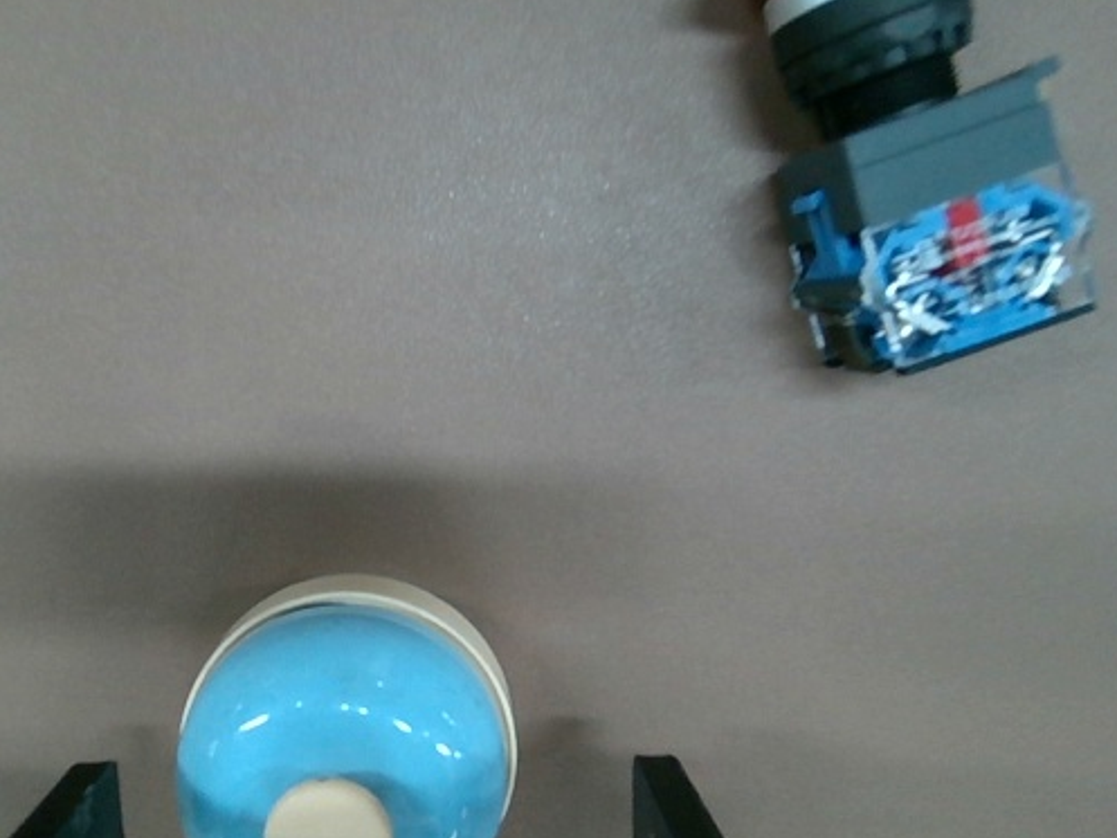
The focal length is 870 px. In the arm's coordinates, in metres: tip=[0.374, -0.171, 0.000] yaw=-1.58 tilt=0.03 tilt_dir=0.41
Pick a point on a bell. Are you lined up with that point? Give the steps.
Bell: pixel (344, 782)
Going straight down, the gripper lands at: (376, 776)
Offset right in the image ≈ -0.003 m
Offset up in the image ≈ 0.013 m
Image right, in the arm's axes = (cos(yaw), sin(yaw)) = (cos(-1.58), sin(-1.58)) = (-0.009, -1.000)
Image up, in the arm's axes = (-sin(yaw), cos(yaw)) = (1.000, -0.009)
Move = offset right × image right + offset up × image up = -0.003 × (-0.009, -1.000) + 0.013 × (1.000, -0.009) = (0.013, 0.003) m
New position = tip + move = (0.374, -0.171) + (0.013, 0.003) = (0.387, -0.168) m
Length of the move = √(0.013² + 0.003²) = 0.013 m
Lined up (within 0.02 m)? 0.013 < 0.02, so yes
